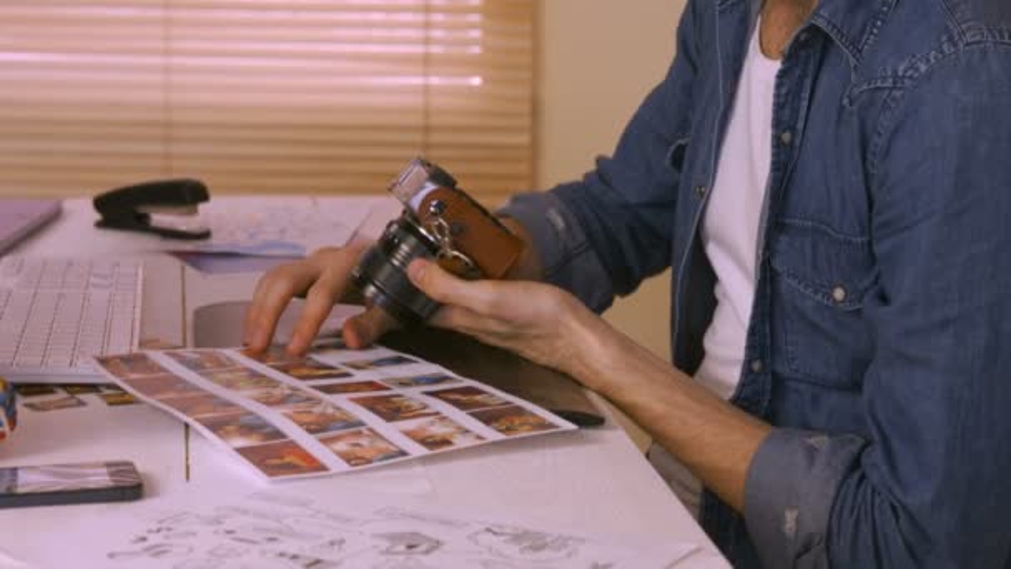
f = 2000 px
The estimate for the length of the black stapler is 13 centimetres.
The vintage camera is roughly 12 centimetres across.
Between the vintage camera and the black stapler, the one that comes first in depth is the vintage camera.
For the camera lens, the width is 7 centimetres.
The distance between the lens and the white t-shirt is 176 centimetres.
